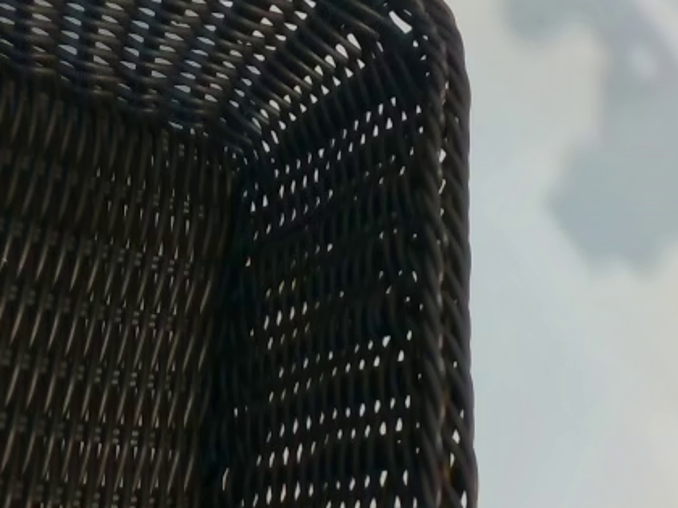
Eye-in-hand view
Which one is more distant from the lens: the spot at (583, 60) or the spot at (486, 249)?
The spot at (583, 60) is further.
How far is it from the spot at (488, 131) over to the spot at (486, 249)?
Around 5.3cm.
Find the distance between the spot at (543, 244) and the camera.
Roughly 36.6cm from the viewpoint.
How far is it from the spot at (583, 60) over to the spot at (543, 244)?
Somewhere around 9.9cm.
Camera distance of the spot at (488, 131)?
Roughly 36.6cm from the viewpoint.
Distance of the spot at (593, 276) from the lens?
37.7cm or so.
How far into the scene is the spot at (486, 105), counting from the camera?
Looks like 36.9cm.
Measure how far the spot at (533, 55) and the spot at (593, 276) are from each other.
Best guess: 10.4cm.
